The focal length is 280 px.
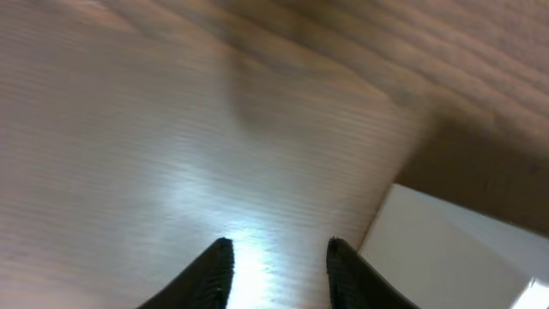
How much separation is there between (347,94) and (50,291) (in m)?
0.241

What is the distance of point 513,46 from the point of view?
7.14 inches

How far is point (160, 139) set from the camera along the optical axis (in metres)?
0.172

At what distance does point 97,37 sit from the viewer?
0.508 ft

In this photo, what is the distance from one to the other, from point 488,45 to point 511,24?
0.060 feet

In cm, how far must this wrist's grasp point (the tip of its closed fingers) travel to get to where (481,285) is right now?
8.9

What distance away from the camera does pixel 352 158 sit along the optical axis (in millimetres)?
189

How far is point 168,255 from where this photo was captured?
0.631 feet

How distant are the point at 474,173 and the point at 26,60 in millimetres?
296

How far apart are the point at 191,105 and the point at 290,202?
90 mm

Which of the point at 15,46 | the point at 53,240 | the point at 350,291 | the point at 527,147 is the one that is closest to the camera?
the point at 350,291

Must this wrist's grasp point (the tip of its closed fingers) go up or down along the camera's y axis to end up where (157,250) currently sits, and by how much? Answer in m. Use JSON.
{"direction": "down", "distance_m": 0.031}

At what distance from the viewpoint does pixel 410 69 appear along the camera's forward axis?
178mm

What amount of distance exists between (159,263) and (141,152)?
80 millimetres

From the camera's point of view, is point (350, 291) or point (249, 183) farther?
point (249, 183)

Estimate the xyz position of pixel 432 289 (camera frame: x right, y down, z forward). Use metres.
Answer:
(0.075, 0.065, 0.133)

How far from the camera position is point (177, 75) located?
164 millimetres

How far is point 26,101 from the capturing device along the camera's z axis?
159 mm

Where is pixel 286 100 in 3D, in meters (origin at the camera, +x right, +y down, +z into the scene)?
(0.006, -0.034, 0.175)

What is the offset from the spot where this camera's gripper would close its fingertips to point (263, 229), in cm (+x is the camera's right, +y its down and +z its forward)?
(-0.8, 1.8, 10.0)

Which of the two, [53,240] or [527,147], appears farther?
[527,147]

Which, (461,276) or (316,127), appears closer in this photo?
(461,276)

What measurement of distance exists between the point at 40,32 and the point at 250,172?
141 mm

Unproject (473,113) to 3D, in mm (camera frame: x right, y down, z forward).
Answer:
(135, -29, 190)

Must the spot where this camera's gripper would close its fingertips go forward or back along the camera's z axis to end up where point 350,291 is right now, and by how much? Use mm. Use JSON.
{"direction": "back", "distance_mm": 29}

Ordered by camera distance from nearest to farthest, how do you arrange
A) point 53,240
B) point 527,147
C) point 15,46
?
point 15,46 → point 53,240 → point 527,147

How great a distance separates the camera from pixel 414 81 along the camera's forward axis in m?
0.180
